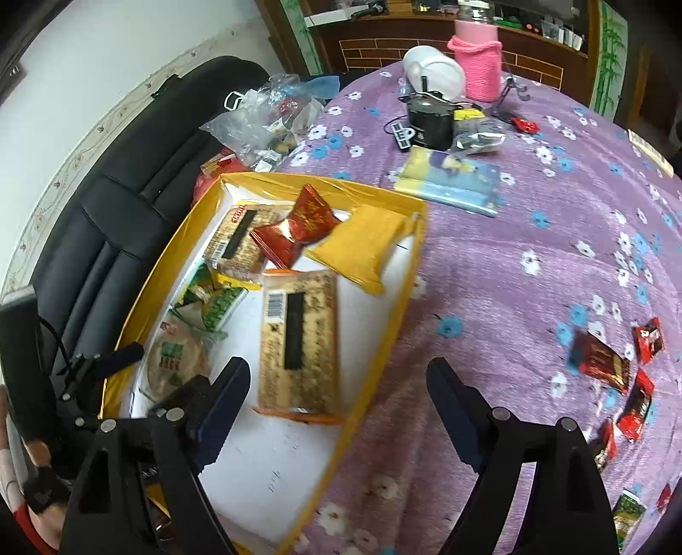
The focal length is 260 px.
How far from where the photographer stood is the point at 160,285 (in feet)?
0.76

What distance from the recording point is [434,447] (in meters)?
0.15

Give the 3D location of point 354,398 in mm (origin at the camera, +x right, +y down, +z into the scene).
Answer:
(12, 77, 173)

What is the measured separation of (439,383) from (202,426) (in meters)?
0.09

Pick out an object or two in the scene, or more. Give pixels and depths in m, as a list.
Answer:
- purple floral table [512,265]: 0.188 m

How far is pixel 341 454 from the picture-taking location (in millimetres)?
132

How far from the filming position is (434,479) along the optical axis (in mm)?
137

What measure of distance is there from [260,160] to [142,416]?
821 mm

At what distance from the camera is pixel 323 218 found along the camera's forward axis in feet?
0.75

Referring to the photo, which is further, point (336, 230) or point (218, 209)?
point (218, 209)

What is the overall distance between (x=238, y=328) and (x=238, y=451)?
0.349ft

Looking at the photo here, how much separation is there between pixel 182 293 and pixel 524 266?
0.30 metres

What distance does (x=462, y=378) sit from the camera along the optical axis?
16.5 cm

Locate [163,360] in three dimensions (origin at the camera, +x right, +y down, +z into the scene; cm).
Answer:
(-16.2, 6.7, 19.9)

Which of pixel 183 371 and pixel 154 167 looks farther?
pixel 154 167

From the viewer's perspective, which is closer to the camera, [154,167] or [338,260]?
[338,260]

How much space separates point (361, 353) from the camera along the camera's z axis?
0.611ft

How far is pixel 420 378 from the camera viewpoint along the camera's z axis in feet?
0.57
